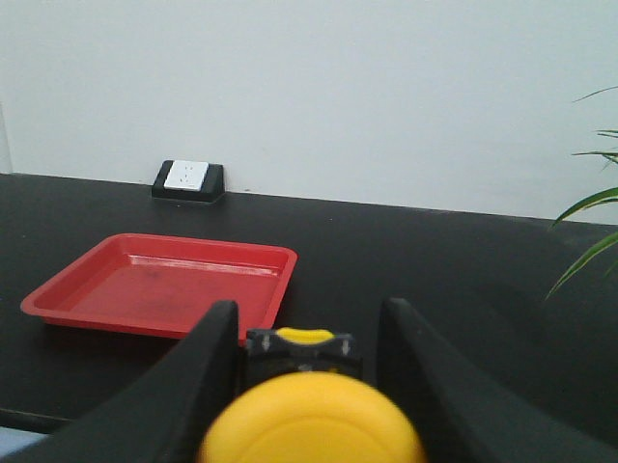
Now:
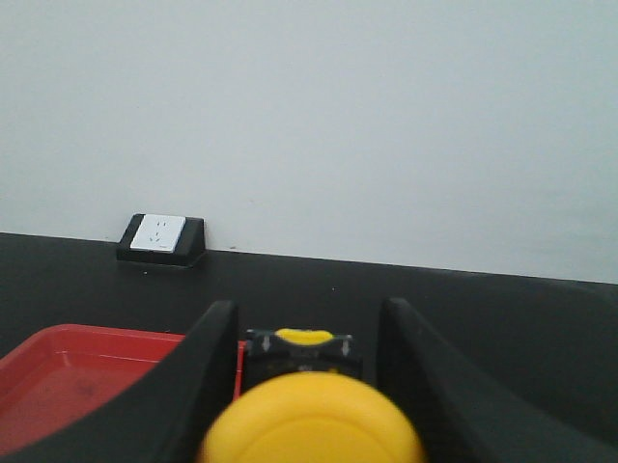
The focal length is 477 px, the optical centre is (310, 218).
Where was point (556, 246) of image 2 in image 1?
[512, 188]
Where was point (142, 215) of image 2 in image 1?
[171, 161]
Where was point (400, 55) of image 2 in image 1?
[390, 28]
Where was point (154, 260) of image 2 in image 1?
[184, 197]
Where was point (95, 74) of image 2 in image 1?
[134, 39]
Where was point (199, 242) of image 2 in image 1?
[220, 184]
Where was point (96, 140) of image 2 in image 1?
[133, 96]
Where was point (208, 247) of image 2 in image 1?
[226, 189]
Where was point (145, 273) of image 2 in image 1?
[178, 206]
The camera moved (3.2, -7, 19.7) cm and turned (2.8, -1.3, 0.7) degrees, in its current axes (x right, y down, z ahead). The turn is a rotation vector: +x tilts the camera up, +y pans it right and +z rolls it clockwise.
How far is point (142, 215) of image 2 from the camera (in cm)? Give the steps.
Same point in image 1: (171, 161)
Lens distortion: small
Without the rotation = (171, 161) rotated by (-2.8, 1.3, -0.7) degrees = (183, 186)
Parallax in x = 183 − 142 = 41 px
Pixels from centre = 183 − 310 = -127 px
Depth = (focal length × move right − pixels from centre × move ahead) ÷ parallax = (477 × 3.2 − (-127) × 19.7) ÷ 41 = (1526.4 − (-2501.9)) ÷ 41 = 4028.3 ÷ 41 = 98.3 cm
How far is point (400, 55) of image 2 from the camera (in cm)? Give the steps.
Same point in image 1: (390, 28)
Lens distortion: small
Without the rotation = (390, 28) rotated by (-2.8, 1.3, -0.7) degrees = (397, 53)
Parallax in x = 397 − 400 = -3 px, too small to triangulate
Depth ≈ 79.8 cm
